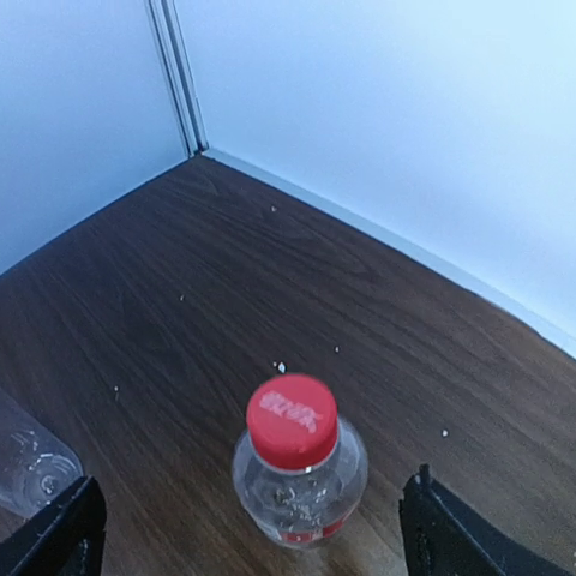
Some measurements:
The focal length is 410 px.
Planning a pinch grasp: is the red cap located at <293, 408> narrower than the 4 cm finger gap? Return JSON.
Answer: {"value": true}
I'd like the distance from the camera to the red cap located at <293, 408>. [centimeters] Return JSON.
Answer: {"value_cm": 12.5}
